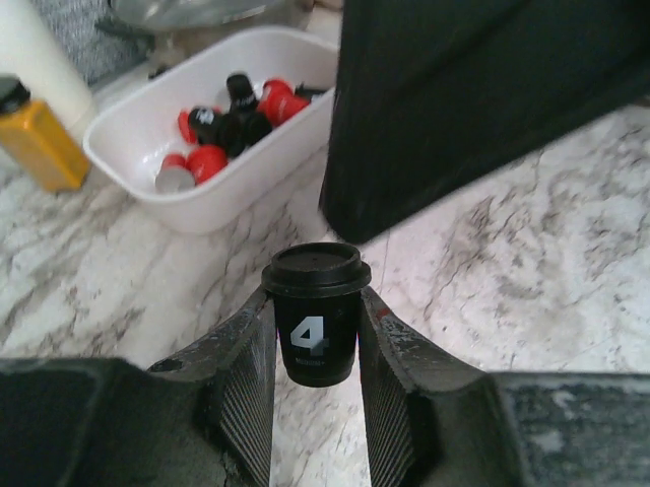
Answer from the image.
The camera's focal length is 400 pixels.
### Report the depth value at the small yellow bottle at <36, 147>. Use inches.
14.0 inches.

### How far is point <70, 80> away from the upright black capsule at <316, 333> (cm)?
44.6 centimetres.

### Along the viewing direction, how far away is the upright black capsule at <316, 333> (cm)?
12.3 centimetres.

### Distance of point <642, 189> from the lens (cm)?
34.0 centimetres.

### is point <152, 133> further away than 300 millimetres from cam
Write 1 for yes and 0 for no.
1

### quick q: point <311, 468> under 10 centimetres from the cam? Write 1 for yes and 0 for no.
0

